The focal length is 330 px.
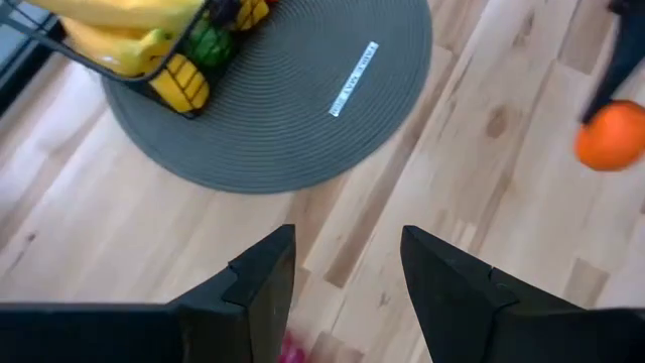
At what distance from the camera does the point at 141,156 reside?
33.9 centimetres

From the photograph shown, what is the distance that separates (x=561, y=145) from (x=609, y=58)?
0.388ft

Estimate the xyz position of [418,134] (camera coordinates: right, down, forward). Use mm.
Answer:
(97, -51, 337)

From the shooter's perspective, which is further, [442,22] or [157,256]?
[442,22]

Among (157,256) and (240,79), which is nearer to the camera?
(157,256)

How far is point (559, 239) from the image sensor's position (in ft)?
1.017

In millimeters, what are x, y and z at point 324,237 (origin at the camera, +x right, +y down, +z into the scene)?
(-1, 51, 316)

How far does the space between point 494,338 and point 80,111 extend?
430mm

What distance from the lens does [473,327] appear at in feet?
0.216

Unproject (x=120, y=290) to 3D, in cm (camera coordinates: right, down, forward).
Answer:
(-19.6, 10.2, 31.0)

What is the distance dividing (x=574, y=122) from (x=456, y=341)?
36.3 cm

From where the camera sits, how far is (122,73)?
0.284 m

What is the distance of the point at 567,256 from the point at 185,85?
394 mm

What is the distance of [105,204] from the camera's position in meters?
0.328

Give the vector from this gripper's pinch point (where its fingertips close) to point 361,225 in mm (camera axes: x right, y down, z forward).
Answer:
(25, 21, 209)

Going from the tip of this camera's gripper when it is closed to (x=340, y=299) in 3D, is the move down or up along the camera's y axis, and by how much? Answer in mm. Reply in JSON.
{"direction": "down", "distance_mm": 89}

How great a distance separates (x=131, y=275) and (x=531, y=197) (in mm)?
398

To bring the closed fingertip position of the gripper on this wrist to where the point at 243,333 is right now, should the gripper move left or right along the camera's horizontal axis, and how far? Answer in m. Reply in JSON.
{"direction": "left", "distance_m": 0.024}

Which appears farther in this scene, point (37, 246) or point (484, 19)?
point (484, 19)

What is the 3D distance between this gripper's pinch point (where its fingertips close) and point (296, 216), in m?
0.216

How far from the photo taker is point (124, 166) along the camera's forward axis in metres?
0.337

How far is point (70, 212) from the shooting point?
32.7cm

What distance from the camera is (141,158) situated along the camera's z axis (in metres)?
0.338

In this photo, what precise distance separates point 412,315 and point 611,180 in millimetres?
239

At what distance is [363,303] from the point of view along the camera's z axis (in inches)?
11.92
